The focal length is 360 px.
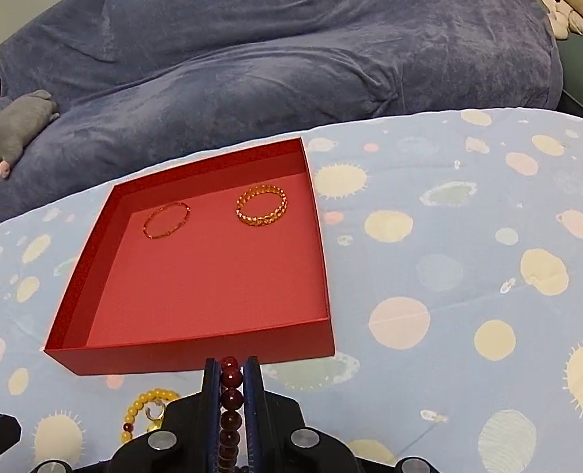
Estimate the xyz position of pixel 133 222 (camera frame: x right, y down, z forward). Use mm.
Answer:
(-202, -22, 429)

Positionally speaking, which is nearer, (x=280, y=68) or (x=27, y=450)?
(x=27, y=450)

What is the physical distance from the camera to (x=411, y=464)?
0.218ft

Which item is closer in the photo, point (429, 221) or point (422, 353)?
point (422, 353)

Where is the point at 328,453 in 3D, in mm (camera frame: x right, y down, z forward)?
(10, 48, 70)

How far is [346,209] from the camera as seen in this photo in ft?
1.209

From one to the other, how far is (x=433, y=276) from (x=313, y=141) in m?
0.265

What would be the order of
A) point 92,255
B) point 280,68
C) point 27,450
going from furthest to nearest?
point 280,68 → point 92,255 → point 27,450

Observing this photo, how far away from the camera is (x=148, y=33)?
1.103 metres

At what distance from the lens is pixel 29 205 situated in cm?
93.1

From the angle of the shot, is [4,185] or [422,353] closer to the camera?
[422,353]

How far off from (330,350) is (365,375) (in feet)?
0.104

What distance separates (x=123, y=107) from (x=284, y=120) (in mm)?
520

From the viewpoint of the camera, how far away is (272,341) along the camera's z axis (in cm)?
23.4

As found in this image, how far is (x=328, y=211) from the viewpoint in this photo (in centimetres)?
37.0

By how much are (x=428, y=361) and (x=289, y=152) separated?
0.269 metres

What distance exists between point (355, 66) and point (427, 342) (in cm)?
80.5

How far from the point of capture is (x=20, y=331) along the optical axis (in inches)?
12.96

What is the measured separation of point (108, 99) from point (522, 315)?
1.343 metres

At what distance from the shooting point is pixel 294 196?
1.297 ft

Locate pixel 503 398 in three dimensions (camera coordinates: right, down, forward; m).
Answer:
(0.154, 0.104, 0.200)

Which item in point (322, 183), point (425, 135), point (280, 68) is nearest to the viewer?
point (322, 183)

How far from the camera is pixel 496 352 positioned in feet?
0.743
